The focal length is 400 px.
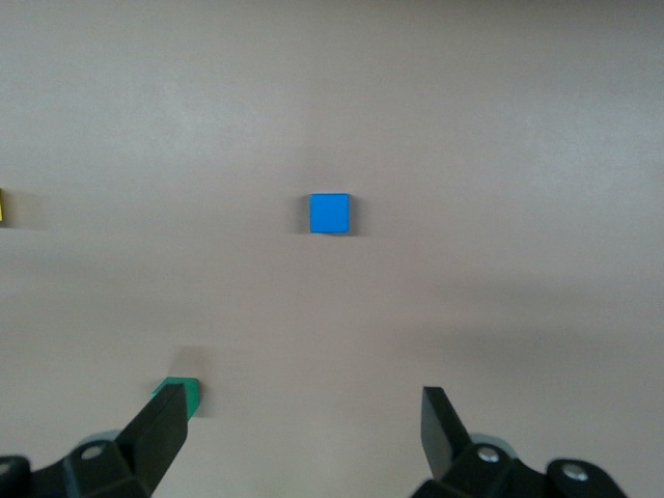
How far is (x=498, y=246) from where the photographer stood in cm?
56.2

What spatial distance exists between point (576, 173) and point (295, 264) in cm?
40.6

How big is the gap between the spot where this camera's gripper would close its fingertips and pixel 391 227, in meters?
0.421

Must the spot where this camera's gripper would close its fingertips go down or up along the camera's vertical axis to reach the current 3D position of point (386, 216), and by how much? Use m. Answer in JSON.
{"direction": "up", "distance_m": 0.108}

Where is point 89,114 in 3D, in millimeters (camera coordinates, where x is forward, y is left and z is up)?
(553, 340, 189)

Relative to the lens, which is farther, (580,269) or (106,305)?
(106,305)

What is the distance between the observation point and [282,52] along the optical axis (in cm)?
52.8

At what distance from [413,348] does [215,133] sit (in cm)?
41.7

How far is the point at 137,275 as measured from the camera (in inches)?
23.31

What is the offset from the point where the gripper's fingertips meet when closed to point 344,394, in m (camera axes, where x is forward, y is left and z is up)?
(0.449, -0.027, -0.161)

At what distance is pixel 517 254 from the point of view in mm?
563

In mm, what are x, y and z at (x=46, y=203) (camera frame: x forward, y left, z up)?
(578, 419, 68)

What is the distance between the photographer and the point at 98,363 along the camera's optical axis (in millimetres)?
620

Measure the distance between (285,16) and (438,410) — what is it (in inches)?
21.23

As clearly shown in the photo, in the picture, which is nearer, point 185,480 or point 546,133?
point 546,133

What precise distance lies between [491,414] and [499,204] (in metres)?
0.318

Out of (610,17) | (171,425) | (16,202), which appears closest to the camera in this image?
(171,425)

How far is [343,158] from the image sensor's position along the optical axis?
0.550m

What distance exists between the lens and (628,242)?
1.816ft

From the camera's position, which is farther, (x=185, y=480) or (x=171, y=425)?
(x=185, y=480)

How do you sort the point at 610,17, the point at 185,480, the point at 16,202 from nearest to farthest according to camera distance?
the point at 610,17 → the point at 16,202 → the point at 185,480

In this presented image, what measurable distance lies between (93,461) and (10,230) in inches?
25.48

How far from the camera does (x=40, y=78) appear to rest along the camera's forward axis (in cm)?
54.6

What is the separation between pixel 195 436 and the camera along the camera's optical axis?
0.637 metres

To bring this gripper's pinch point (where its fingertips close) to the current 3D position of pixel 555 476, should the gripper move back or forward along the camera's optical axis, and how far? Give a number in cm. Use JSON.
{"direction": "back", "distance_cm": 6.8}

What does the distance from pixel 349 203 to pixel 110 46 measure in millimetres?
387

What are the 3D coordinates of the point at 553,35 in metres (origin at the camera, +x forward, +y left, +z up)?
(0.512, -0.282, 0.277)
